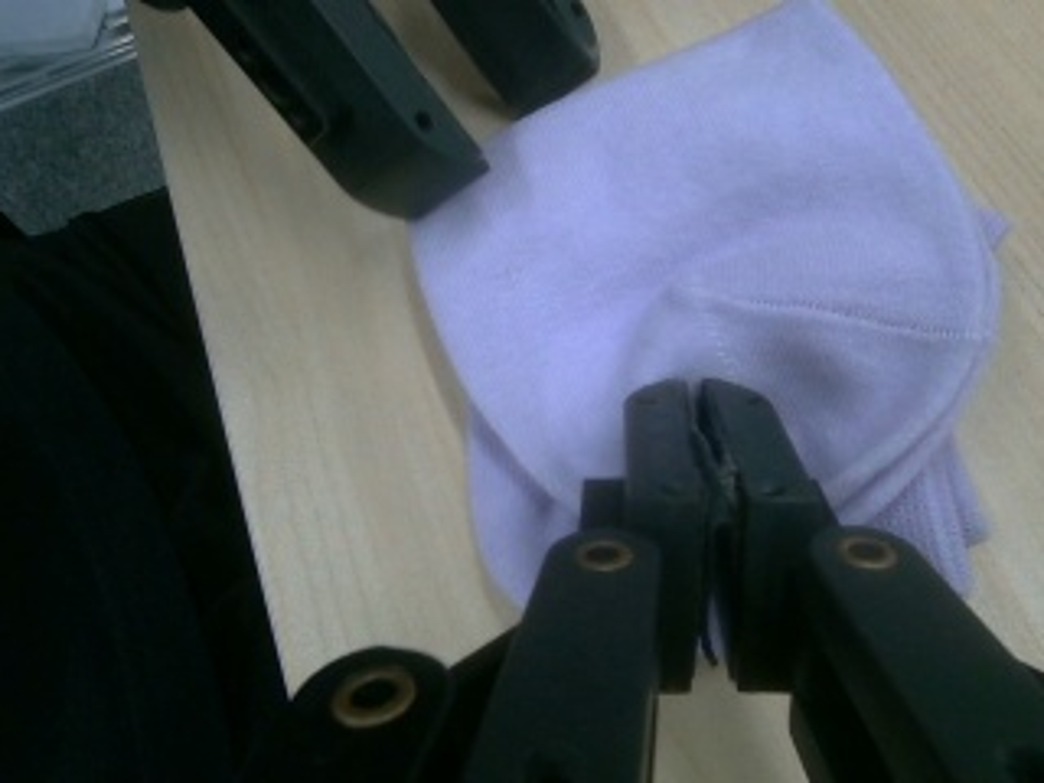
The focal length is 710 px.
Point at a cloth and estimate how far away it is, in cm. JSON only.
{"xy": [719, 210], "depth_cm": 9.8}
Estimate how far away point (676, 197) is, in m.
0.100
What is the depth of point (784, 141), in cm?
9.8
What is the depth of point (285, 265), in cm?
13.9
